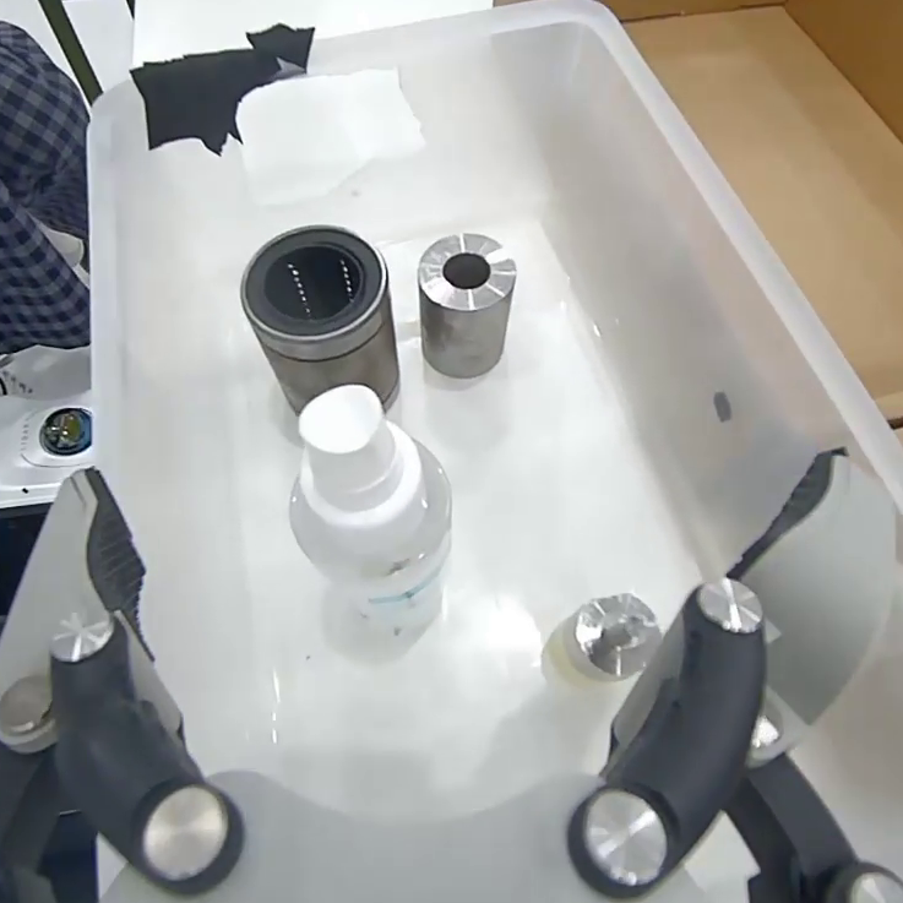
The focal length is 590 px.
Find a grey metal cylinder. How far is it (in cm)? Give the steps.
Position in the image: (466, 273)
Opposite edges: (466, 233), (466, 377)
Apparent span = 377 - 233 = 144 px
Physical span: about 6.0 cm
Distance from the camera = focal length * physical span / apparent span = 590 * 6.0 / 144 = 24.6 cm
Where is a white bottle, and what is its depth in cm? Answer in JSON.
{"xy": [373, 498], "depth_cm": 12.4}
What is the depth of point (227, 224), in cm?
26.7
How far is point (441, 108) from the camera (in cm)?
23.7
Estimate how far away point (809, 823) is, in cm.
7.3
